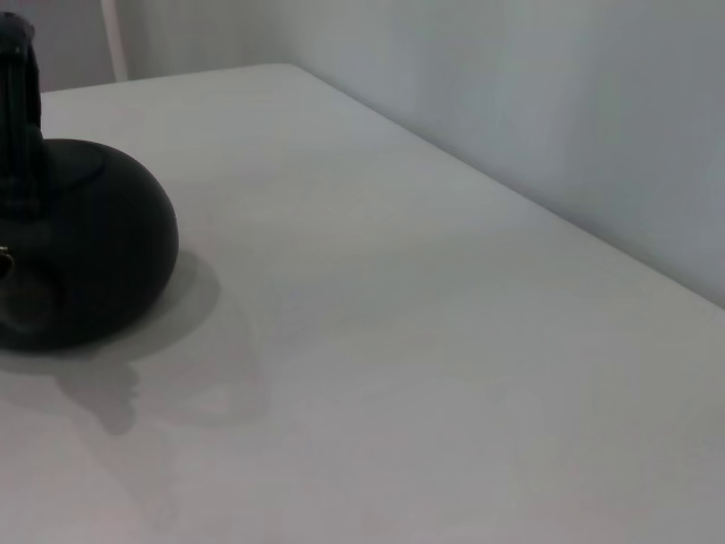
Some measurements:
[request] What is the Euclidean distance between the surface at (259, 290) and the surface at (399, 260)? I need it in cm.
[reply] 8.8 cm
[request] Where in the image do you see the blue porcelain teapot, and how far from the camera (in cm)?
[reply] I can't see the blue porcelain teapot here.
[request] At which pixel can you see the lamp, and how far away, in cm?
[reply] This photo doesn't show any lamp.
